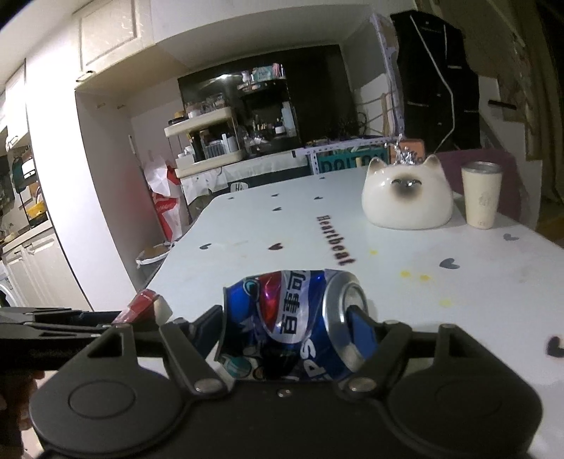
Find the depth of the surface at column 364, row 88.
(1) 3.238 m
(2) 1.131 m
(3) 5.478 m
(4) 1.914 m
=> 2
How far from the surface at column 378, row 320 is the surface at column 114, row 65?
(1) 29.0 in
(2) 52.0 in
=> 2
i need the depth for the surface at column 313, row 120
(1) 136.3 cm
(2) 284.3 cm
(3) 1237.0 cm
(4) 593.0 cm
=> 1
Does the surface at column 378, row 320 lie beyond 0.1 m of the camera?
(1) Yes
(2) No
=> 1
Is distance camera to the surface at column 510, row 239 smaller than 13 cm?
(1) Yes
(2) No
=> 2
